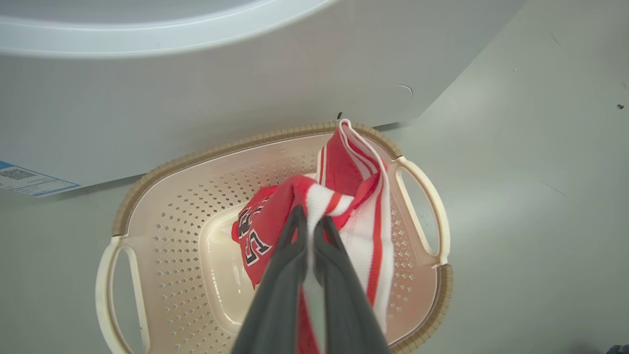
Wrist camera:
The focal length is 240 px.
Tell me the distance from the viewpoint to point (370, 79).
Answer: roughly 10.7 inches
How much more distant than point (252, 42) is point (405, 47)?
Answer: roughly 2.2 inches
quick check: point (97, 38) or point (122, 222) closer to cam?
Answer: point (97, 38)
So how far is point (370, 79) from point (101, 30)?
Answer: roughly 9.6 inches
